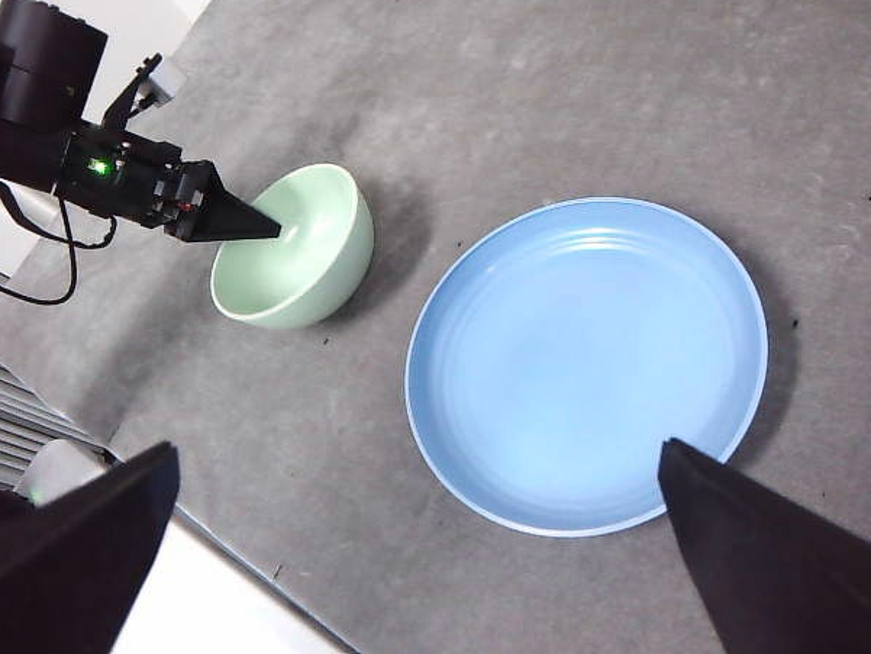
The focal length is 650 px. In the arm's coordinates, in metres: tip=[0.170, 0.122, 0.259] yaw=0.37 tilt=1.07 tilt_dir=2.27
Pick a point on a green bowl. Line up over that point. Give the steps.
Green bowl: pixel (299, 248)
Spot straight below the gripper: (685, 639)
Error right in the image ≈ -0.228 m
Error up in the image ≈ 0.290 m
Image right, in the arm's axes = (cos(yaw), sin(yaw)) = (cos(0.37), sin(0.37)) = (0.932, 0.362)
Image up, in the arm's axes = (-sin(yaw), cos(yaw)) = (-0.362, 0.932)
Move = error right × image right + error up × image up = -0.228 × (0.932, 0.362) + 0.290 × (-0.362, 0.932) = (-0.317, 0.188) m
Goal = tip + move = (0.170, 0.122) + (-0.317, 0.188) = (-0.147, 0.310) m
Distance to move = √((-0.317)² + 0.188²) = 0.369 m
Lined up before the move (within 0.02 m)? 0.369 ≥ 0.02, so no
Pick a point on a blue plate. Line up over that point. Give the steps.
Blue plate: pixel (589, 366)
Spot straight below the gripper: (685, 639)
Error right in the image ≈ -0.019 m
Error up in the image ≈ 0.138 m
Image right, in the arm's axes = (cos(yaw), sin(yaw)) = (cos(0.37), sin(0.37)) = (0.932, 0.362)
Image up, in the arm's axes = (-sin(yaw), cos(yaw)) = (-0.362, 0.932)
Move = error right × image right + error up × image up = -0.019 × (0.932, 0.362) + 0.138 × (-0.362, 0.932) = (-0.068, 0.122) m
Goal = tip + move = (0.170, 0.122) + (-0.068, 0.122) = (0.102, 0.244) m
Distance to move = √((-0.068)² + 0.122²) = 0.140 m
Lined up before the move (within 0.02 m)? 0.140 ≥ 0.02, so no
